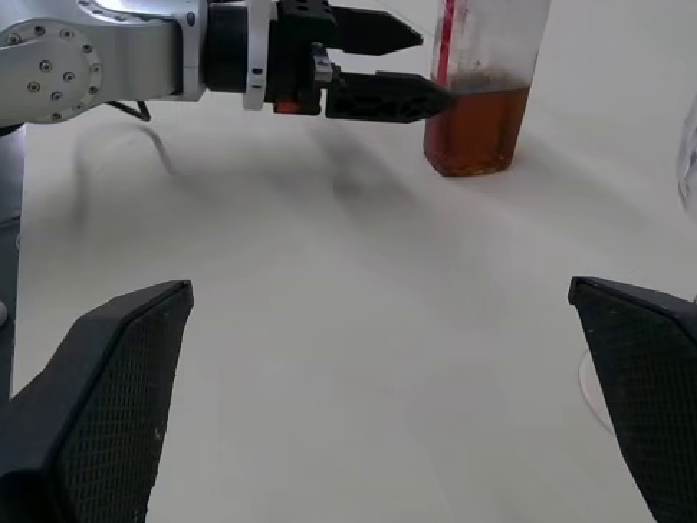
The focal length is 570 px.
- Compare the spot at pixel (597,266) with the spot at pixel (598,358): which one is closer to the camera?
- the spot at pixel (598,358)
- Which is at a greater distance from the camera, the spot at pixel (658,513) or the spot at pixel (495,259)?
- the spot at pixel (495,259)
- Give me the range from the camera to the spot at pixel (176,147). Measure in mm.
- 413 millimeters
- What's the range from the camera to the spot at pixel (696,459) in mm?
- 72 millimeters
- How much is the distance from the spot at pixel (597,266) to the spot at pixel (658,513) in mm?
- 267 millimeters
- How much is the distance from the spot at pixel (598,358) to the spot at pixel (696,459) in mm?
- 27 millimeters
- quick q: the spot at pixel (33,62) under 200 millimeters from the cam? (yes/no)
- no
